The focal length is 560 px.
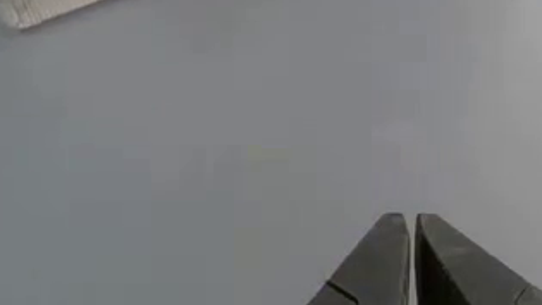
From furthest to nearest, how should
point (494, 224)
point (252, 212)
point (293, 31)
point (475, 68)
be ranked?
point (293, 31) > point (475, 68) > point (252, 212) > point (494, 224)

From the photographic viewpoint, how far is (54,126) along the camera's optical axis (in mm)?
334

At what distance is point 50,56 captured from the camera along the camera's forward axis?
38.0 centimetres

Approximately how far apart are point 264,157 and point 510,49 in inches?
6.10

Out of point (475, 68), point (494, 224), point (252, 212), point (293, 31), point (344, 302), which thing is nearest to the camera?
point (344, 302)

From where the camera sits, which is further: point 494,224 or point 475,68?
point 475,68

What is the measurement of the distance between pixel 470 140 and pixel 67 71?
242 millimetres

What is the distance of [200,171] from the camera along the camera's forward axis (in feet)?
0.959

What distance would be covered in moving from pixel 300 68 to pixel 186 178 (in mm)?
94

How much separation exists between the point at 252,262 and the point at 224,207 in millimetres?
34

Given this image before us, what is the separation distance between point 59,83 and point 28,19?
7.4cm

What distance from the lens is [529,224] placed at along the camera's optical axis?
0.771 ft

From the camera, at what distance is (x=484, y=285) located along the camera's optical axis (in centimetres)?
7.3

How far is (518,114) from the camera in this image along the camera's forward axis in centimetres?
27.8

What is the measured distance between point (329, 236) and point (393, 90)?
0.098m

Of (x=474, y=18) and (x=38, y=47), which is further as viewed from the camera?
(x=38, y=47)

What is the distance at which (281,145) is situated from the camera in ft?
0.963

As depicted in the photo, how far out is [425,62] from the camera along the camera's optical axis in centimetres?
31.6

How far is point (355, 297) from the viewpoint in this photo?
2.86 inches

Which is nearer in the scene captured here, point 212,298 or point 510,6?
point 212,298

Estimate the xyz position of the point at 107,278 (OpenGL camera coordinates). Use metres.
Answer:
(-0.069, -0.055, -0.261)

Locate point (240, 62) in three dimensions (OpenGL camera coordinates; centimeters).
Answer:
(-1.7, 5.3, -34.4)

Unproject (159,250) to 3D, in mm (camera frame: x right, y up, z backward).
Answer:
(-48, -44, -265)
